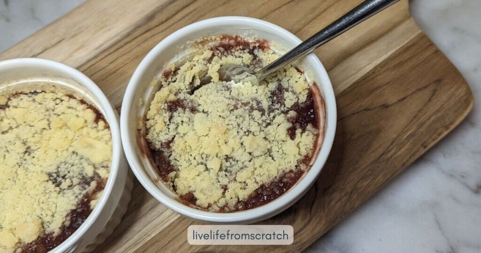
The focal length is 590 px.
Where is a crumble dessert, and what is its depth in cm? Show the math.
Pixel: (230, 128)
Edges: (145, 122), (321, 133)
Apparent span = sqrt((321 - 145)^2 + (133 - 122)^2) = 176 px
Physical span: about 8.4 cm
Distance = focal length * physical span / apparent span = 590 * 8.4 / 176 = 28.2 cm
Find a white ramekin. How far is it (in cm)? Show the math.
Pixel: (145, 91)
Edges: (122, 113), (336, 114)
Apparent span = sqrt((336 - 122)^2 + (114 - 113)^2) = 214 px
Physical span: about 10.0 cm
Distance = focal length * physical span / apparent span = 590 * 10.0 / 214 = 27.6 cm
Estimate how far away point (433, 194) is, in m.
0.332
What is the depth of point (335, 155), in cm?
30.2
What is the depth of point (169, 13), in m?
0.325
